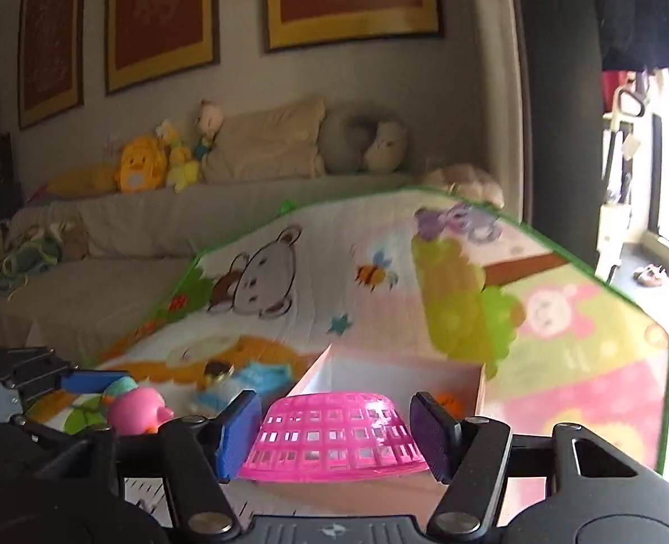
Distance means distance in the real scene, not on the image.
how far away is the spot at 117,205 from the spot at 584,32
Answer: 73.3 inches
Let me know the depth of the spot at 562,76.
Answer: 35.3 inches
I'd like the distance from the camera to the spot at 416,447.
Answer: 4.6 inches
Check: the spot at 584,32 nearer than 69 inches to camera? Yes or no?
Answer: yes
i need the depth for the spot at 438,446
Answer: 3.9 inches
